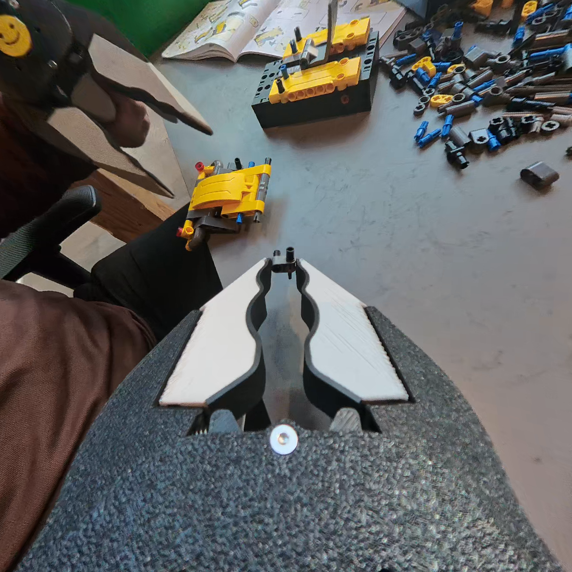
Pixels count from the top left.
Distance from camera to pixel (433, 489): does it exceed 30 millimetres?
yes
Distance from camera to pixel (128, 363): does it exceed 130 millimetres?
yes
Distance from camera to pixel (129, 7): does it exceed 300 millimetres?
yes
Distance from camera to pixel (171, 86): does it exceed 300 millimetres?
no
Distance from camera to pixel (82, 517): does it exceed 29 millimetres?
yes
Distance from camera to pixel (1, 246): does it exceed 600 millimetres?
no
